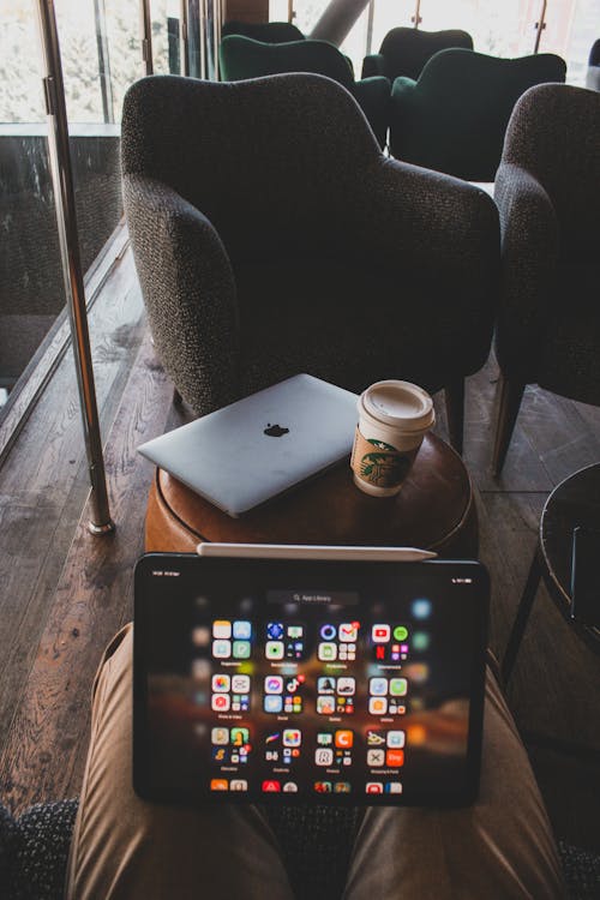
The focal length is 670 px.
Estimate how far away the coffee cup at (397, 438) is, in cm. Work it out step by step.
Edges: (400, 380), (384, 497)
True size ~ 14.6 cm
Apparent size = sqrt((400 - 384)**2 + (497 - 380)**2) = 118 px
Distance from the camera = focal length * true size / apparent size = 670 * 14.6 / 118 = 82.9 cm
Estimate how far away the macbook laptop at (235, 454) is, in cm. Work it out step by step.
Edges: (174, 479), (358, 397)
True size ~ 27.8 cm
Apparent size = sqrt((358 - 174)**2 + (479 - 397)**2) = 201 px
Distance from the camera = focal length * true size / apparent size = 670 * 27.8 / 201 = 92.7 cm
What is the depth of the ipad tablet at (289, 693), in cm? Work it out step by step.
Edges: (132, 678), (485, 678)
True size ~ 31.7 cm
Apparent size = 485 - 132 = 353 px
Distance from the camera = focal length * true size / apparent size = 670 * 31.7 / 353 = 60.2 cm
